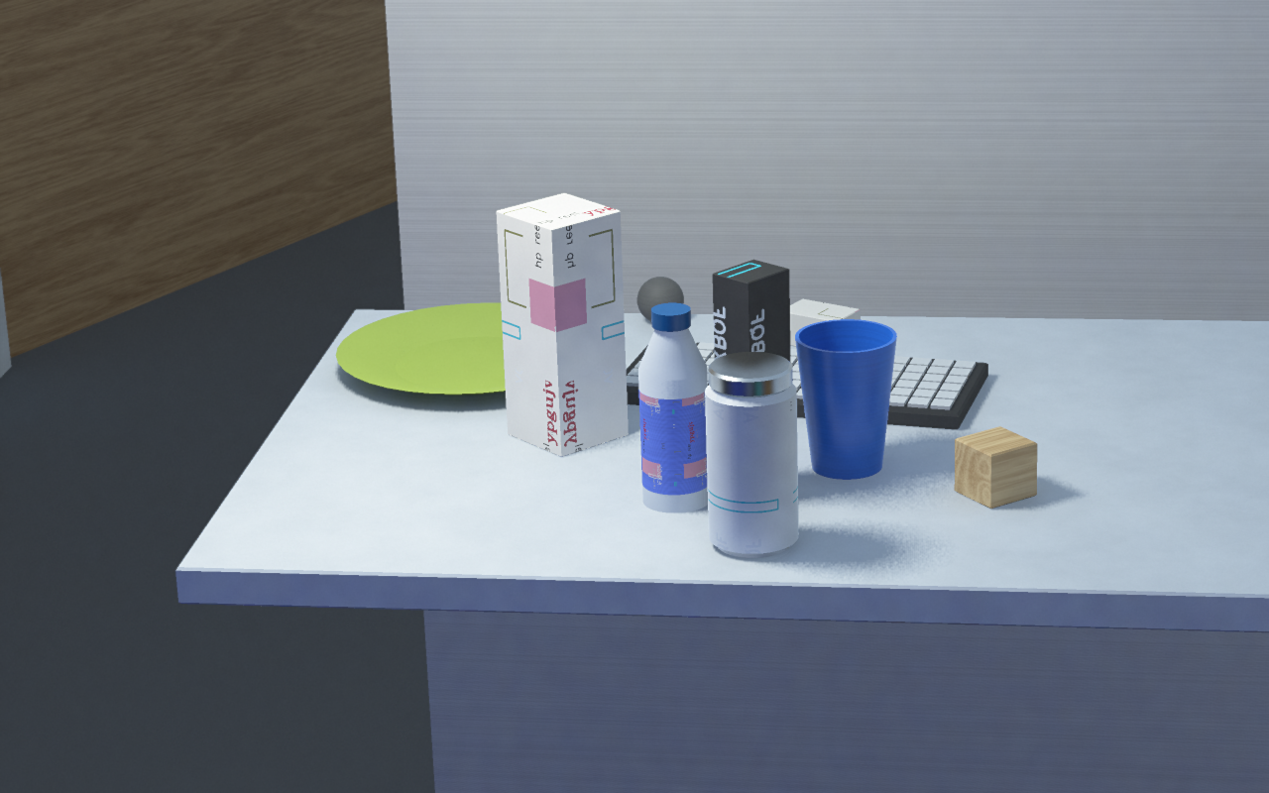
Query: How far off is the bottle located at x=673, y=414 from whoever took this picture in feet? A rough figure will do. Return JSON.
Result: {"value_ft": 7}
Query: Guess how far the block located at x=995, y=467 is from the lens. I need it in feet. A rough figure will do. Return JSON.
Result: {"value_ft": 7}
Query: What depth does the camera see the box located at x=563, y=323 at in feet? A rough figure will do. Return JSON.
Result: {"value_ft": 8}
